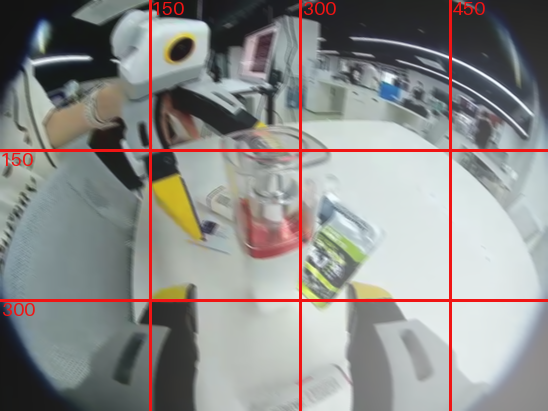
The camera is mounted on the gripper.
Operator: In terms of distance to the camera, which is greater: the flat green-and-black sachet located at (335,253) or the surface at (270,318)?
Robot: the flat green-and-black sachet located at (335,253)
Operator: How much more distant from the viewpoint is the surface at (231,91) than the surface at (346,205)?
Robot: 20.5 centimeters
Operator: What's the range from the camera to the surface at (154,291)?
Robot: 17.0 centimeters
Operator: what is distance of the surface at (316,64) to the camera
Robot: 289.5 centimeters
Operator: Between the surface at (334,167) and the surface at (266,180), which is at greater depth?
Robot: the surface at (334,167)
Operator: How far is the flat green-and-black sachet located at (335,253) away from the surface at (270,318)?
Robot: 11.2 centimeters
